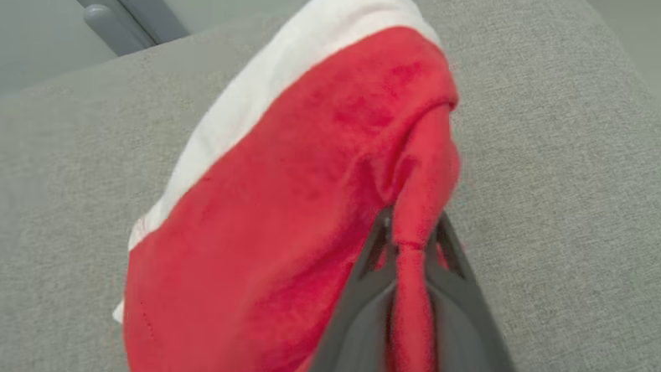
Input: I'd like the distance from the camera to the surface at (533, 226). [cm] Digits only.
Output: 17.0
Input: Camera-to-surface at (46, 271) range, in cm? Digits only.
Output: 21.5
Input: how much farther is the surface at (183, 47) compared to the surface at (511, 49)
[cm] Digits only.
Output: 5.8
